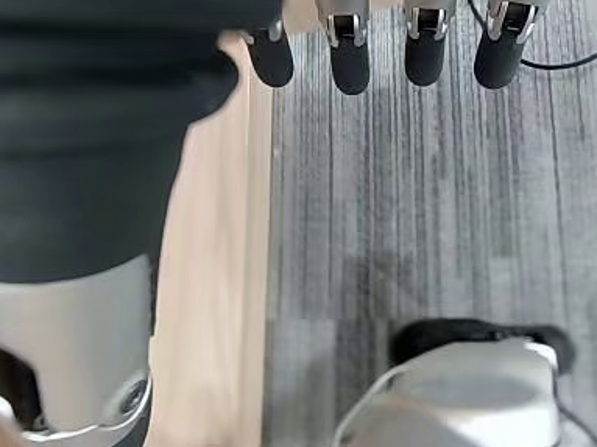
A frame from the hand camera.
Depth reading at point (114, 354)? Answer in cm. Maybe 6.3 centimeters.
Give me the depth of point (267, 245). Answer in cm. About 59.7 centimeters from the camera.
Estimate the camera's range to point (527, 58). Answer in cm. Around 55.7 centimeters.
